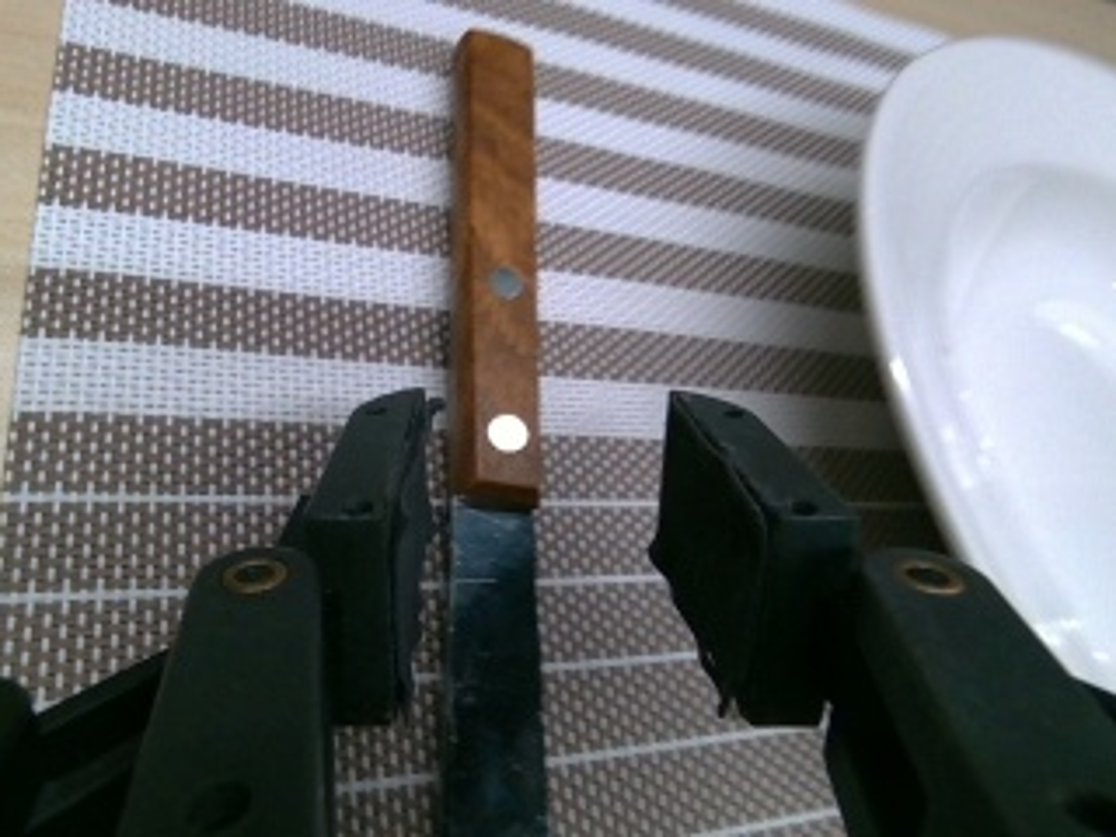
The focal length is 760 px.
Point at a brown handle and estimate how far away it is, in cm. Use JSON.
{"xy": [496, 340], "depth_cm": 11.9}
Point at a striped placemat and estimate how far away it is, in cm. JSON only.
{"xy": [242, 270], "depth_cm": 12.1}
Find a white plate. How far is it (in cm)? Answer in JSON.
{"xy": [1041, 190], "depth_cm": 17.7}
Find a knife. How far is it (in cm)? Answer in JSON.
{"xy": [493, 650], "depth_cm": 9.0}
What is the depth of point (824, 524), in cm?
7.1
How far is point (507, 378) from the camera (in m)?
0.119
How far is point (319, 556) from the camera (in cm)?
7.2
